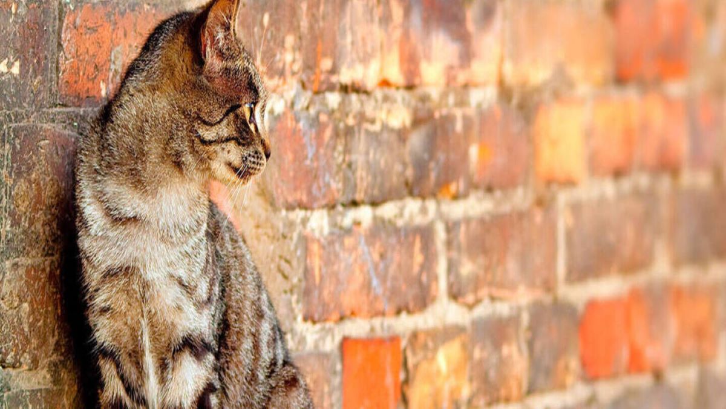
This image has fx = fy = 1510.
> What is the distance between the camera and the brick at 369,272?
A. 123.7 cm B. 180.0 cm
A
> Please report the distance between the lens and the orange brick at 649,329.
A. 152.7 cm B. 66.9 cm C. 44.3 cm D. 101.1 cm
A
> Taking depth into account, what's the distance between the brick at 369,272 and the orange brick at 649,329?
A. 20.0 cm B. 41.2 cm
B
